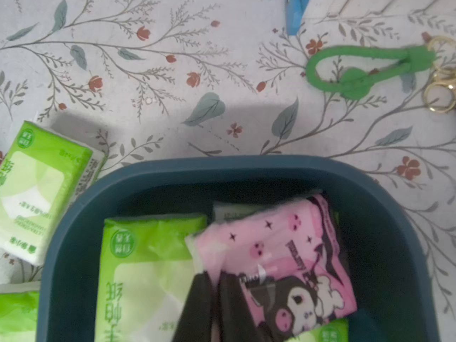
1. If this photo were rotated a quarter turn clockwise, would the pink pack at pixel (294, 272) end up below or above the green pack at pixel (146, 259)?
below
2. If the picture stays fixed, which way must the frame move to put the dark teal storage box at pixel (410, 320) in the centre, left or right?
right
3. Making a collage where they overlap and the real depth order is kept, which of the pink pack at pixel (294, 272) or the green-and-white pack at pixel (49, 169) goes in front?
the pink pack
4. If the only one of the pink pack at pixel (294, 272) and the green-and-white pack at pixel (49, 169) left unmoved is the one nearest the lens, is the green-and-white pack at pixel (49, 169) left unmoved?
no
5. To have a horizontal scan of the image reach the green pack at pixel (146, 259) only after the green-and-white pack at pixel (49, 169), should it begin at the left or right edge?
left
